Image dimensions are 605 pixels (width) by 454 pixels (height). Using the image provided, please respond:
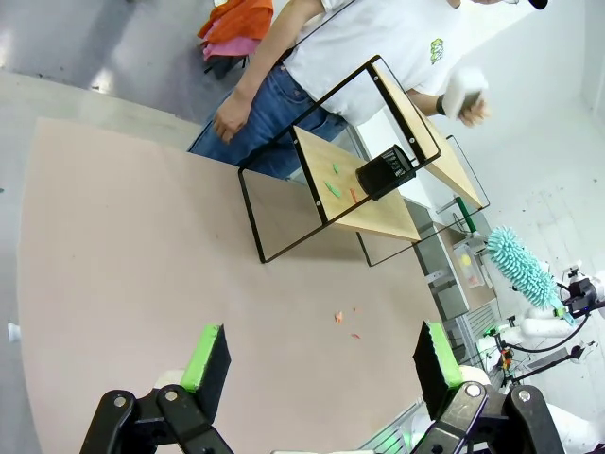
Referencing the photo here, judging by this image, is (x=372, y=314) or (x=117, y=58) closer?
(x=372, y=314)

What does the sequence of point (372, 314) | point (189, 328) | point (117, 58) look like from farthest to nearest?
point (117, 58) > point (372, 314) > point (189, 328)

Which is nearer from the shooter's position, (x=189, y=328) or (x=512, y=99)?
(x=189, y=328)

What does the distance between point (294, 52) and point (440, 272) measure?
5.719 ft

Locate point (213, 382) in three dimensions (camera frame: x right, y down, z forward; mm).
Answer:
(-32, 55, 114)

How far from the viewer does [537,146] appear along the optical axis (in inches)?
118.48

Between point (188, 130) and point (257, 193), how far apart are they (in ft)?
5.207

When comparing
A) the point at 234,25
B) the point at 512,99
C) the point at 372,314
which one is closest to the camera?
the point at 372,314

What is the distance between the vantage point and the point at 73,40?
1.577 metres

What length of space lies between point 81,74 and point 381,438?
224.8 centimetres

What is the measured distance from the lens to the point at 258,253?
24.41 inches

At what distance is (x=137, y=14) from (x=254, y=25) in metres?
1.008

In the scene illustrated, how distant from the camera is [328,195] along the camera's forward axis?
1.852 ft

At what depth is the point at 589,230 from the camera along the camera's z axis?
254.1 cm

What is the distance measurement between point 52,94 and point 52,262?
1.607 metres

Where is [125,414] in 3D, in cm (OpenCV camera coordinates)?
(-5.2, 5.4, 8.1)

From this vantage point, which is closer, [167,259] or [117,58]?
[167,259]

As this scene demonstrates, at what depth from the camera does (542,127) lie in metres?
2.986

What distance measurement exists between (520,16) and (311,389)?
2.513 metres

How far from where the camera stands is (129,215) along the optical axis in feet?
1.485

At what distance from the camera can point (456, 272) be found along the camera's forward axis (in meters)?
1.930

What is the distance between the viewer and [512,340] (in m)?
1.763

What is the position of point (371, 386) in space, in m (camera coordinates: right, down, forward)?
(0.150, 0.332, 0.677)
